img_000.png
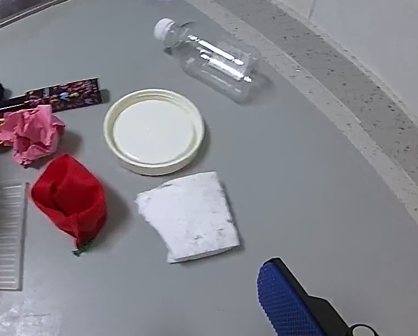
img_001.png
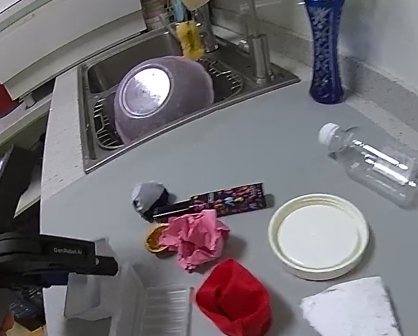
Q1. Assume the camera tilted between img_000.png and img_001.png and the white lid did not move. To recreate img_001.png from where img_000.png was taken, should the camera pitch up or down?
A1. up

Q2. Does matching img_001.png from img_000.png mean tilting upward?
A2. yes

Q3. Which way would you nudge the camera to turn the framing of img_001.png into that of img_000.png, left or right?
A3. right

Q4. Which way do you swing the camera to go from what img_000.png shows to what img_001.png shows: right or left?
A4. left

